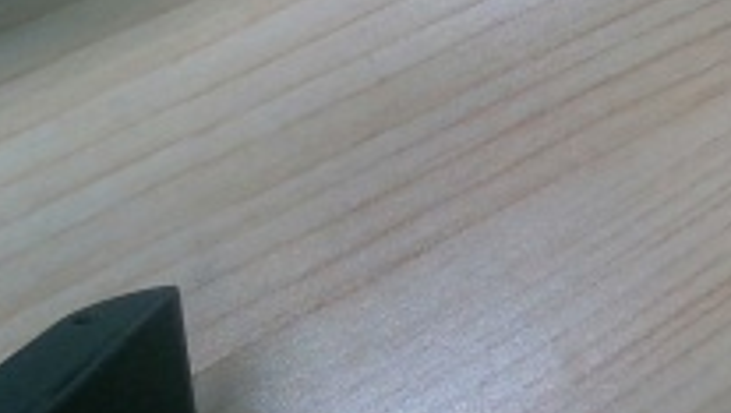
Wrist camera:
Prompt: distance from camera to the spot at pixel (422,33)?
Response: 12.9 centimetres

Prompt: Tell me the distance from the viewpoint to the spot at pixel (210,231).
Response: 11.5 centimetres

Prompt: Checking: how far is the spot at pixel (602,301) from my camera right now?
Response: 10.2 centimetres

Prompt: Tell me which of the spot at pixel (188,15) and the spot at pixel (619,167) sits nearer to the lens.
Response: the spot at pixel (619,167)

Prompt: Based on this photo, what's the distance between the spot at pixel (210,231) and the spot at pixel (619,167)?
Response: 6.1 centimetres

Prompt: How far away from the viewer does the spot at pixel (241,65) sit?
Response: 13.0 centimetres

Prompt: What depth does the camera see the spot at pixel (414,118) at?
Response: 12.1 centimetres

